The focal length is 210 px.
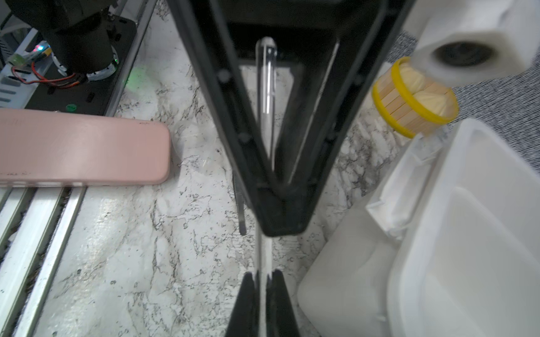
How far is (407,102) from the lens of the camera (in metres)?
0.426

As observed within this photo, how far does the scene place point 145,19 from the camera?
0.339m

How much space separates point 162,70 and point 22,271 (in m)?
0.276

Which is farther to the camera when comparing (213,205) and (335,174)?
(335,174)

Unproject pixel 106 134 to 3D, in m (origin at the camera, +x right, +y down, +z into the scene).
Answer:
(-0.175, -0.035, 0.213)

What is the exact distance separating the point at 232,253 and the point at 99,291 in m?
0.132

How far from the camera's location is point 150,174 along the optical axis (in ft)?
0.728

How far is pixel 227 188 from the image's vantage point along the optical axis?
0.915 feet

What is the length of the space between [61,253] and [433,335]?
0.466 meters

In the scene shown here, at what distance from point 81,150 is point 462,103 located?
2.638 feet

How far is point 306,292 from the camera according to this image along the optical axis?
232 millimetres

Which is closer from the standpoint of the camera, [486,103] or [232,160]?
[232,160]

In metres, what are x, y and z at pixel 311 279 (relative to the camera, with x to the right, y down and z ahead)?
(0.045, 0.116, 0.238)

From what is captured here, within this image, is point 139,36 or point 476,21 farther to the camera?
point 139,36

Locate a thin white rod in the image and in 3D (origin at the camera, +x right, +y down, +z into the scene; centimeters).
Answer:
(263, 256), at (-0.3, 3.3, 8.6)

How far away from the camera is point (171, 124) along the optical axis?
28.5cm

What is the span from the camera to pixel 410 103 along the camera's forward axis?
1.390ft

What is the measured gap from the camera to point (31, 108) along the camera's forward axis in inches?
8.67
